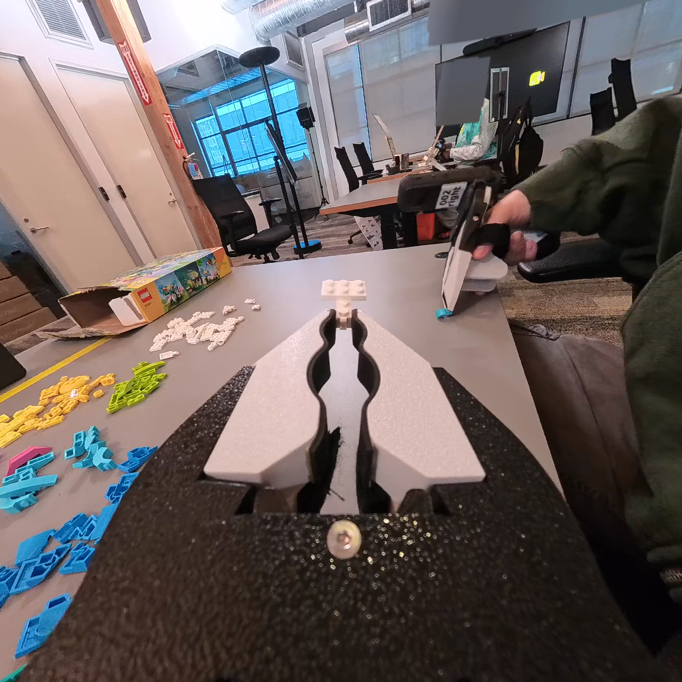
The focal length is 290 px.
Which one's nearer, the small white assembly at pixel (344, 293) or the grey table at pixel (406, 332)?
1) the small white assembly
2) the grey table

1)

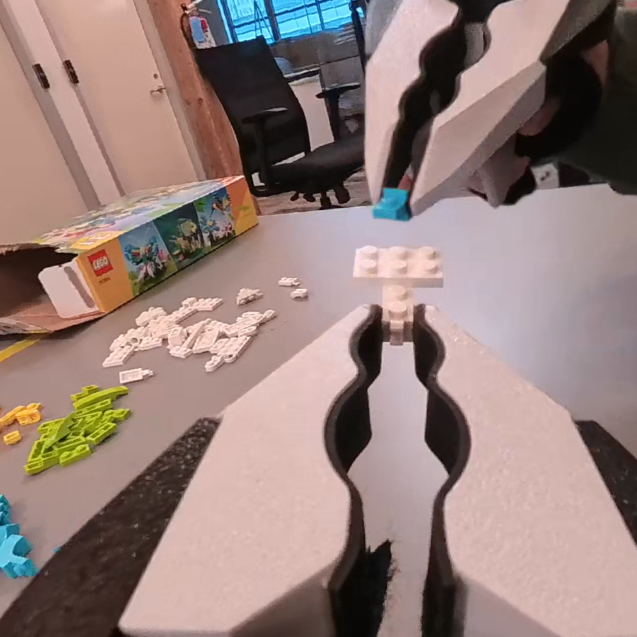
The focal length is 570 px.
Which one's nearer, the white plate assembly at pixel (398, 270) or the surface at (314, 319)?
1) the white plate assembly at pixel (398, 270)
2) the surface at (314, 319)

1)

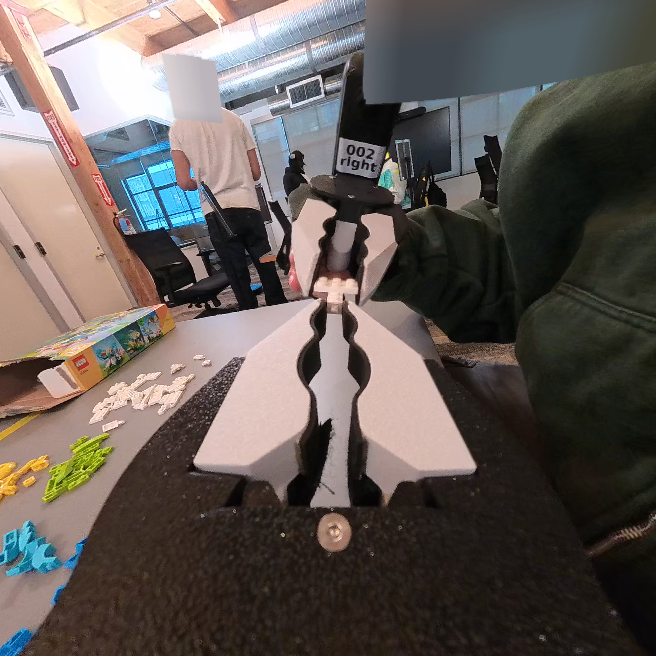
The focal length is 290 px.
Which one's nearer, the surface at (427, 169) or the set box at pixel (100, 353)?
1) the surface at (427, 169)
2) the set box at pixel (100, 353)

2)

